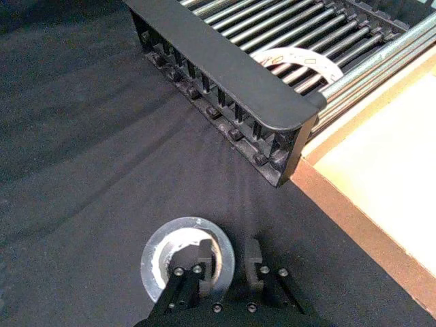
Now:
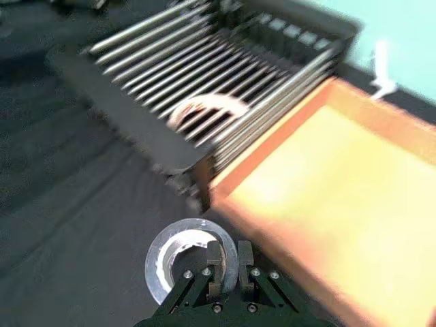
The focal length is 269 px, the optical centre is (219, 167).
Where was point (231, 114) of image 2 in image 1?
[316, 72]
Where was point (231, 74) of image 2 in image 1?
[313, 27]
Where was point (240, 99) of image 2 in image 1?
[326, 55]
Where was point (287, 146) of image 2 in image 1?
[383, 117]
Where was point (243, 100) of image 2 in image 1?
[329, 57]
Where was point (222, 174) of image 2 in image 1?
[316, 140]
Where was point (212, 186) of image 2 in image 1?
[305, 153]
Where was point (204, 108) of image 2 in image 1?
[283, 63]
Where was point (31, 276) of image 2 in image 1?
[83, 233]
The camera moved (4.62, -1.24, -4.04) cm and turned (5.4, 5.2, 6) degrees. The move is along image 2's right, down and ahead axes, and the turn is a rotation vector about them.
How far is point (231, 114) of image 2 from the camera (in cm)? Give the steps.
Same point in image 1: (316, 72)
Lens distortion: small
With the camera's turn undone = (316, 72) rotated by (-5.4, -5.2, -6) degrees = (278, 94)
Shift in x = 278 - 231 = 47 px
Pixels from centre = 278 - 219 = 59 px
Depth = (focal length * move right - pixels from centre * move ahead) / shift = (269 * 4.62 - 59 * (-4.04)) / 47 = (1242.78 - (-238.36)) / 47 = 1481.14 / 47 = 31.5 cm
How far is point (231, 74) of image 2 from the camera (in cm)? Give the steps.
Same point in image 1: (313, 27)
Lens distortion: small
With the camera's turn undone = (313, 27) rotated by (-5.4, -5.2, -6) degrees = (270, 54)
Shift in x = 270 - 231 = 39 px
Pixels from centre = 270 - 219 = 51 px
Depth = (focal length * move right - pixels from centre * move ahead) / shift = (269 * 4.62 - 51 * (-4.04)) / 39 = (1242.78 - (-206.04)) / 39 = 1448.82 / 39 = 37.1 cm
